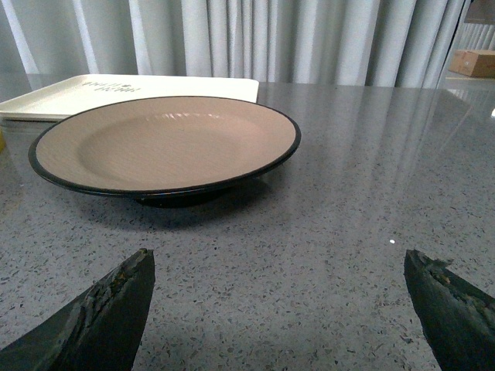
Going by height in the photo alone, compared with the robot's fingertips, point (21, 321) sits lower.
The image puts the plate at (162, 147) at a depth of 31.6 cm.
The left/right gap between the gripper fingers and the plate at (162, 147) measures 9.6 cm to the left.
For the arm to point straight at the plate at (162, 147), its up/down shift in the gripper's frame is 5.1 cm down.
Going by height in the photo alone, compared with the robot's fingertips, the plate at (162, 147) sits higher.
